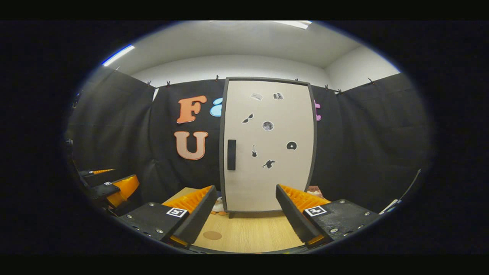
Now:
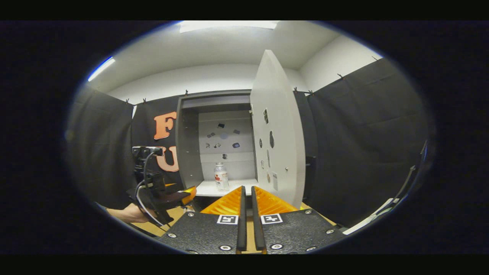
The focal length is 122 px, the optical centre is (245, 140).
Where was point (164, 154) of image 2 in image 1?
[186, 140]
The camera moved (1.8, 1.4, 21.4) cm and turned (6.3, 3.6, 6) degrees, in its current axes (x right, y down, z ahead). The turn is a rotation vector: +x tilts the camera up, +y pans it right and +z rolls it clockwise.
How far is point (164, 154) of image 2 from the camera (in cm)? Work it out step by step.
In image 1: (186, 140)
Lens distortion: too large to triangulate
Estimated depth ≈ 80.0 cm
